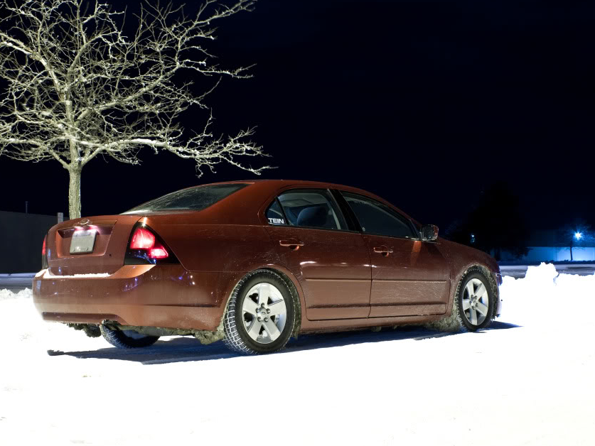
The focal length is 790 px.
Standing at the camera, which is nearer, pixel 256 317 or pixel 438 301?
pixel 256 317

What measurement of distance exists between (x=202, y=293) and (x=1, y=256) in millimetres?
26543

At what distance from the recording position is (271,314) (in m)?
6.99

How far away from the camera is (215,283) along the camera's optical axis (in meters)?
6.54

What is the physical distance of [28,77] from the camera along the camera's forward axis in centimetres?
1509

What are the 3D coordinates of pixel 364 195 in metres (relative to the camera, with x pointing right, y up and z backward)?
(0.70, 0.29, -8.31)

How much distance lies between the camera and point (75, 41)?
49.3 ft

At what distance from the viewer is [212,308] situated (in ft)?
21.4

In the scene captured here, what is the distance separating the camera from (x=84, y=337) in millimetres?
8725

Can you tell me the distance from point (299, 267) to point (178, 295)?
4.10ft

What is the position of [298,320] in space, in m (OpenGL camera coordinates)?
(0.01, -0.89, -7.16)

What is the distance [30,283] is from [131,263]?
680 inches

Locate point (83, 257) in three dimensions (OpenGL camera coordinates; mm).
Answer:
(-1856, -299, -6780)

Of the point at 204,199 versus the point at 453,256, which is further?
the point at 453,256

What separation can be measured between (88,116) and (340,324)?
9.19 m

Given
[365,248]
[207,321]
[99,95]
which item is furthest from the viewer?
[99,95]

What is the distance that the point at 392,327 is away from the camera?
28.2ft

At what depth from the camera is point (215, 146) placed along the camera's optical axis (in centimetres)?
1497

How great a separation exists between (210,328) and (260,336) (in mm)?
558

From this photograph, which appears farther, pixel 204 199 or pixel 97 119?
pixel 97 119

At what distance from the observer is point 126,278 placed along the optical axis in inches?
251

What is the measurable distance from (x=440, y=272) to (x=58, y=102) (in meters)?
9.13

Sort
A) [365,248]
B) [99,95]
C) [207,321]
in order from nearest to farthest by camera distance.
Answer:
[207,321], [365,248], [99,95]
